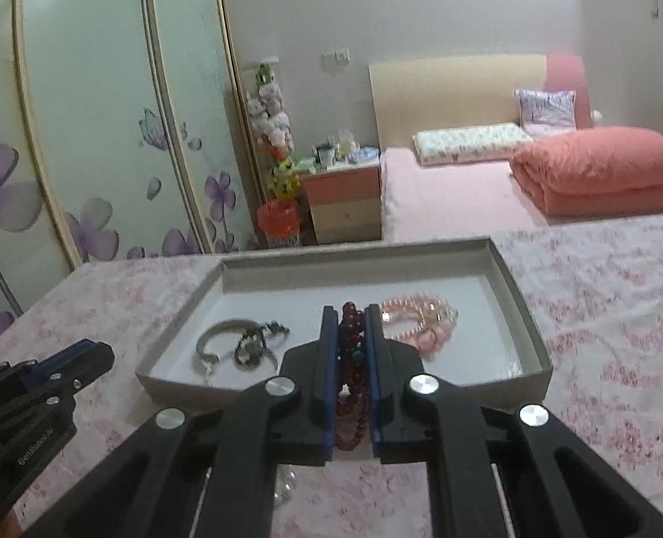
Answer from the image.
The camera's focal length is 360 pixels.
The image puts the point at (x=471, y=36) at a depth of six feet.
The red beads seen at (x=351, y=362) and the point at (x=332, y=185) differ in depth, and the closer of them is the red beads seen at (x=351, y=362).
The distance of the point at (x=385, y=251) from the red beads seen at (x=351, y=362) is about one foot.
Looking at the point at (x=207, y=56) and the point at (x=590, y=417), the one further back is the point at (x=207, y=56).
